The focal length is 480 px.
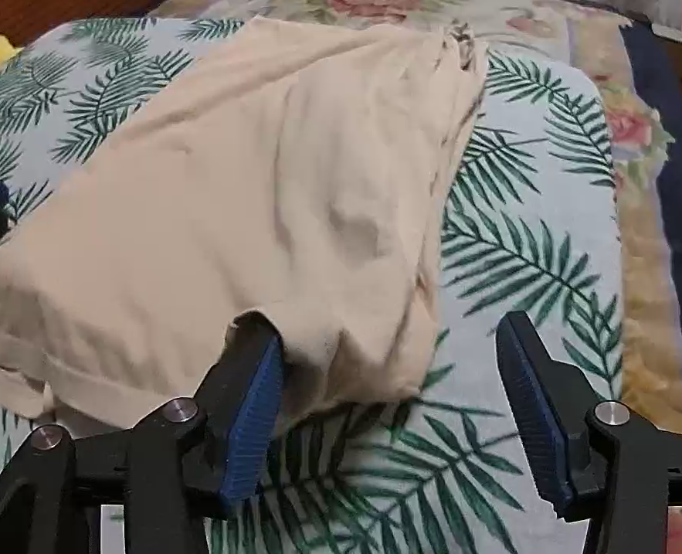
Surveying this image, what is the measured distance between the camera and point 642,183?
0.64 meters

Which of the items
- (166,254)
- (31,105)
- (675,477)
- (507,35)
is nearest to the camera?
(675,477)

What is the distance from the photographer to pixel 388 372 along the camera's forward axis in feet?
0.56

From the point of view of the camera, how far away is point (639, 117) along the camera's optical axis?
0.76m

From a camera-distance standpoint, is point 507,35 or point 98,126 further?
point 507,35

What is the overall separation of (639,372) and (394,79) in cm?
42.0

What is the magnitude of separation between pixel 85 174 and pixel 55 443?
253 millimetres

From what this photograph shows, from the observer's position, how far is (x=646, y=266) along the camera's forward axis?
54.3 centimetres

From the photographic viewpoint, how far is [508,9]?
3.652ft

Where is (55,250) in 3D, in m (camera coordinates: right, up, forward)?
(-0.147, 0.007, 0.213)

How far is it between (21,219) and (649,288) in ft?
2.19

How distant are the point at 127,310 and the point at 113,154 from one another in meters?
0.15

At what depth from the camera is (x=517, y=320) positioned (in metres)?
0.11

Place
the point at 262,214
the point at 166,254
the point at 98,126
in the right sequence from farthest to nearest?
the point at 98,126
the point at 262,214
the point at 166,254

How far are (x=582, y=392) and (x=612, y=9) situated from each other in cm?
220.2

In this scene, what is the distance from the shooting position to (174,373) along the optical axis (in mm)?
177

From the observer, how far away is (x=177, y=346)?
18.5cm

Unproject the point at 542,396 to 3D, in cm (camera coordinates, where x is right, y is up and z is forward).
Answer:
(3.9, -2.5, 8.6)

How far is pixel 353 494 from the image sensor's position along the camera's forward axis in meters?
0.17

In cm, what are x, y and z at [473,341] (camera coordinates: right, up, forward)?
(6.0, -3.0, 21.1)

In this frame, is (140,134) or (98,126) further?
(98,126)

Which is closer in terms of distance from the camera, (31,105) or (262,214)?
(262,214)

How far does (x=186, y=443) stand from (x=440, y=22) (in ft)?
3.97
